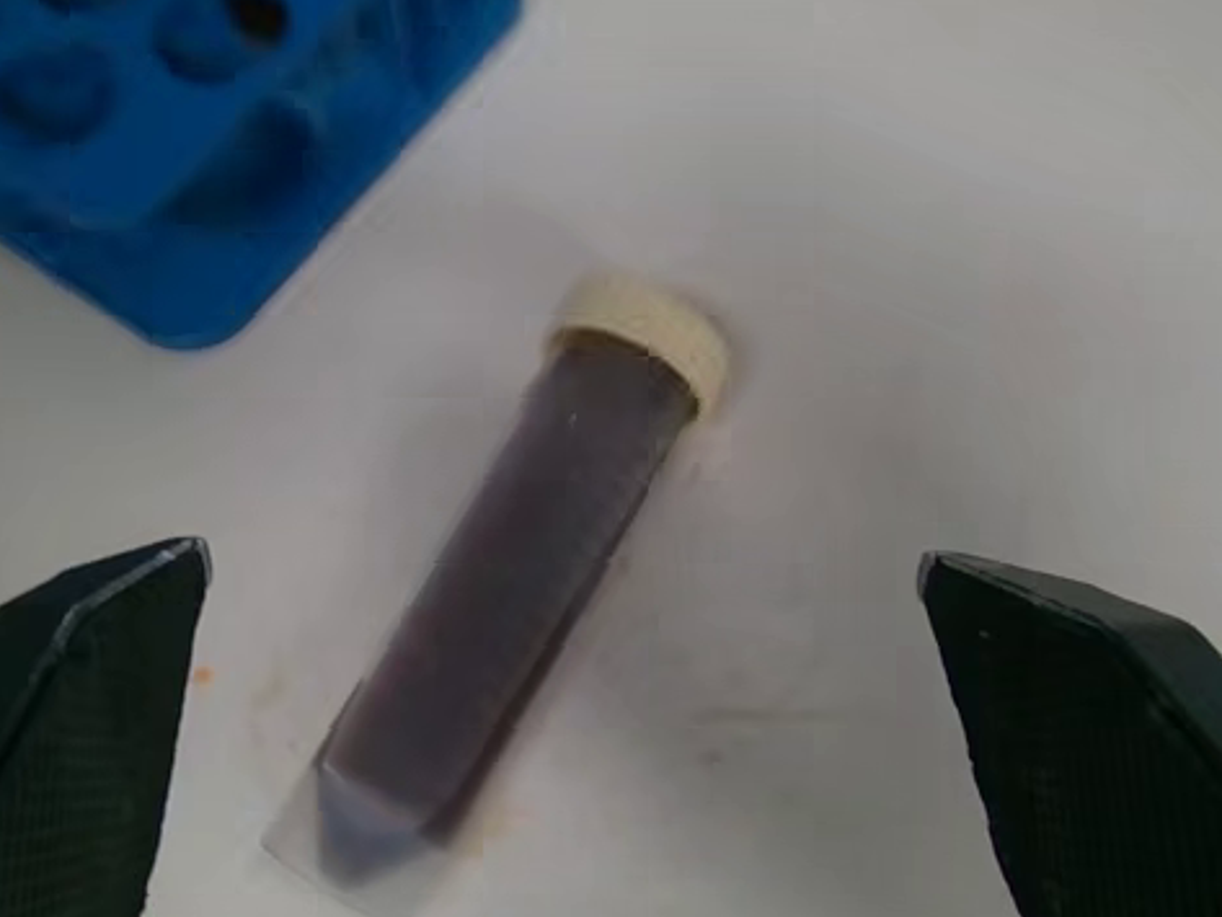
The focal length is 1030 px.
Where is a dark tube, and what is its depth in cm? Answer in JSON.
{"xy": [494, 577], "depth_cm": 18.3}
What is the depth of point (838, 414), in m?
0.208
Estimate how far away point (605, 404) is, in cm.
19.2
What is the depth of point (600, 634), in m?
0.195
